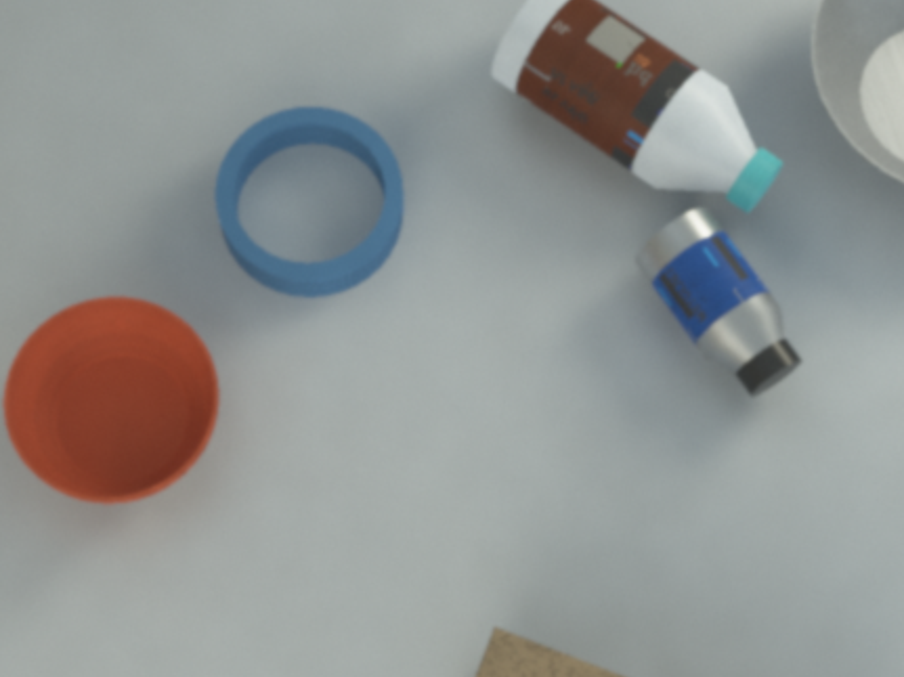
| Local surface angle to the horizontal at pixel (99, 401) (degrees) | 0 |
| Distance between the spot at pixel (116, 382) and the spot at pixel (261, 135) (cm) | 15 |
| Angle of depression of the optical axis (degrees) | 70 |
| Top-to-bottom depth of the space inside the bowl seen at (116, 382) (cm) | 3 |
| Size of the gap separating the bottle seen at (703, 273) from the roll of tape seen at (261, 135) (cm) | 12 |
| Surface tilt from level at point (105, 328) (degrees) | 61 |
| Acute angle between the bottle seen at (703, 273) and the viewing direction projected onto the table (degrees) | 37 |
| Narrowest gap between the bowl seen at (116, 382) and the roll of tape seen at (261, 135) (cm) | 5 |
